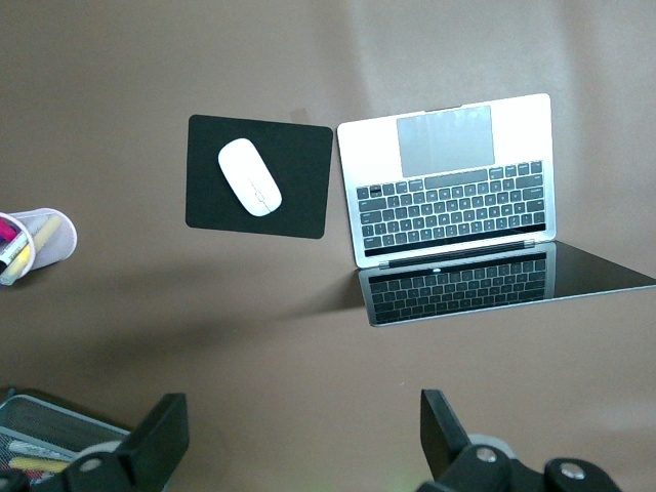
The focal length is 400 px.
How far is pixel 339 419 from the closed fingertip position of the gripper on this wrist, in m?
0.53

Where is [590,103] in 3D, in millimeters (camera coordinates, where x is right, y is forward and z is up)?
(369, 559, 209)

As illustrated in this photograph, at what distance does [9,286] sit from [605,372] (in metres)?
0.94

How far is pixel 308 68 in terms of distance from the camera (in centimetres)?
54.8

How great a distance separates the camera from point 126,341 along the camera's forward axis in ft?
2.03

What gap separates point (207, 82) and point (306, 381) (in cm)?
47.0

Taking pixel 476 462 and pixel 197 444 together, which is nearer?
pixel 476 462

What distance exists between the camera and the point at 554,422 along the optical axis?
2.123 feet

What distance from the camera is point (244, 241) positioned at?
0.59m

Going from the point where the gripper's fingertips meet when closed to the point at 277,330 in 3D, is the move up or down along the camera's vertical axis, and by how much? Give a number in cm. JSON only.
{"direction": "down", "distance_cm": 6.2}

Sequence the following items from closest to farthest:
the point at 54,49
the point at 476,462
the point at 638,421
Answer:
the point at 476,462 → the point at 54,49 → the point at 638,421

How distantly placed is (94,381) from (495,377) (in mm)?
641

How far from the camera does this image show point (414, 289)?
48.2 centimetres

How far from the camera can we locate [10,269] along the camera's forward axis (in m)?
0.48

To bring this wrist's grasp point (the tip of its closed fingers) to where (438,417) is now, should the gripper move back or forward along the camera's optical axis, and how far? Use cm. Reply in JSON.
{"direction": "back", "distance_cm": 3.9}

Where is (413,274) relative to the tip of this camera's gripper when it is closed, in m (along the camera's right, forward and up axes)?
(0.123, 0.378, 0.030)

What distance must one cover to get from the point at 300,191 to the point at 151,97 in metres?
0.25

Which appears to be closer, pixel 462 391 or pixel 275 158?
pixel 275 158

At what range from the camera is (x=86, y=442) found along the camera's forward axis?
605mm

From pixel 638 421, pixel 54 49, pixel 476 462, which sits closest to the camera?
pixel 476 462

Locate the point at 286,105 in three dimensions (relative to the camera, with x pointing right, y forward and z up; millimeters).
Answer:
(-63, 556, 204)

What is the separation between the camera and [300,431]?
2.124 ft

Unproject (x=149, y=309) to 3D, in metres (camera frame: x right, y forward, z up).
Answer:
(-0.280, 0.609, -0.090)

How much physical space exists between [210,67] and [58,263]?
371 mm

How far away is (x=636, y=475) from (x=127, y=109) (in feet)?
3.25

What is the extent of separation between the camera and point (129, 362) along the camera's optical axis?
624 millimetres

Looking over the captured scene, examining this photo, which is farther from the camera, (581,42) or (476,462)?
(581,42)
